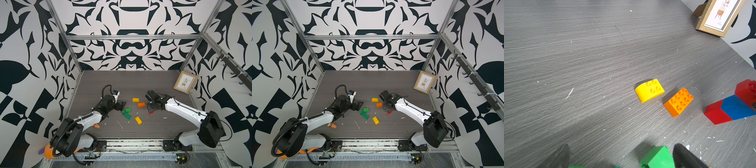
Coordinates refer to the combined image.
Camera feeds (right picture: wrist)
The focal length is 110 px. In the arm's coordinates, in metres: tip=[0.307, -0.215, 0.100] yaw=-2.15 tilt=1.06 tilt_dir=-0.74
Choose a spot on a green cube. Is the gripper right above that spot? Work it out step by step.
Green cube: pixel (659, 163)
Spot straight below the gripper: (604, 156)
Offset right in the picture ~ 0.071 m
Offset up in the picture ~ -0.010 m
Picture right, in the arm's axes = (cos(yaw), sin(yaw)) = (cos(-2.15), sin(-2.15)) = (-0.547, -0.837)
Picture up, in the arm's axes = (-sin(yaw), cos(yaw)) = (0.837, -0.547)
Move = offset right * picture right + offset up * picture up = 0.071 * (-0.547, -0.837) + (-0.010) * (0.837, -0.547) = (-0.047, -0.054) m
Goal = tip + move = (0.307, -0.215) + (-0.047, -0.054) = (0.260, -0.269) m
Length of the move = sqrt((-0.047)**2 + (-0.054)**2) = 0.072 m
Lined up (within 0.02 m)? 0.072 >= 0.02, so no
